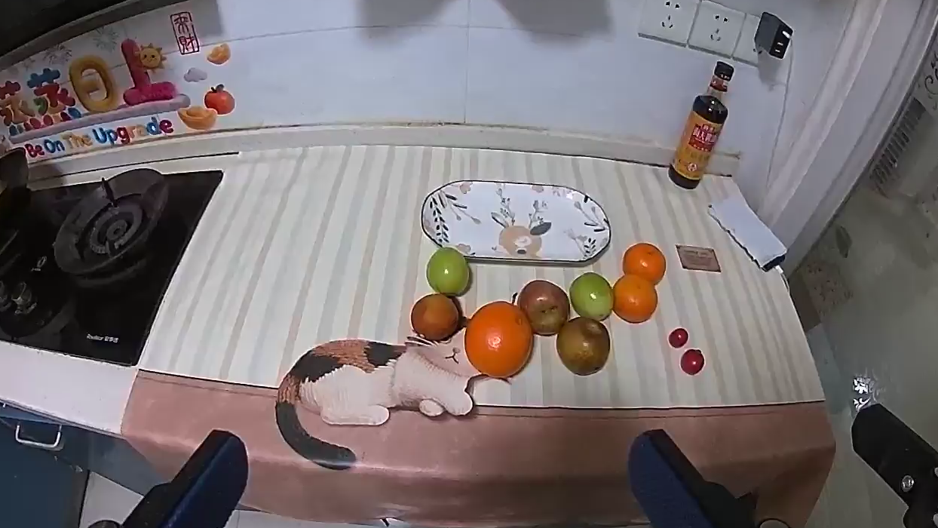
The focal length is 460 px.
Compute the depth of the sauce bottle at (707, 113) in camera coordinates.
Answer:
approx. 0.622 m
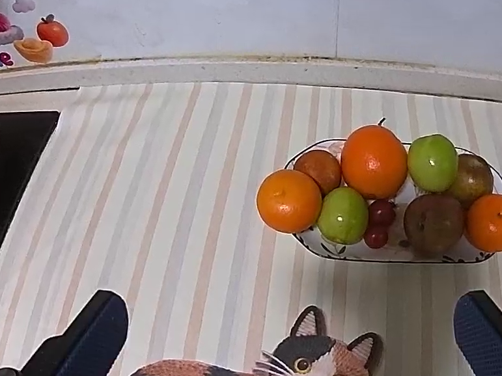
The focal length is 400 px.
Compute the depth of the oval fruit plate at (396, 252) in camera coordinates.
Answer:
approx. 0.412 m
